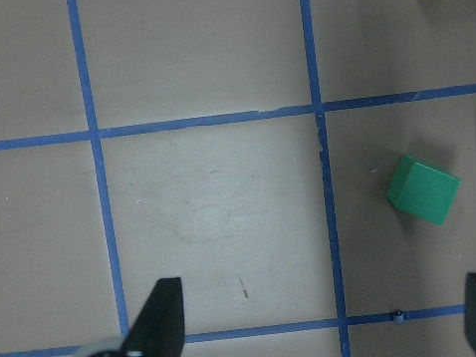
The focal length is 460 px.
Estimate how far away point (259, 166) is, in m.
0.494
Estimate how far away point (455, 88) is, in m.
0.483
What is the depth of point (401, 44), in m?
0.479
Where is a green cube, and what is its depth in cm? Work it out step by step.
Pixel: (422, 191)
Edges: (392, 177), (451, 202)
Apparent size = sqrt((451 - 392)^2 + (202 - 177)^2) = 64 px
Actual size: about 6.2 cm
Distance from the camera = focal length * actual size / apparent size = 460 * 6.2 / 64 = 44.6 cm
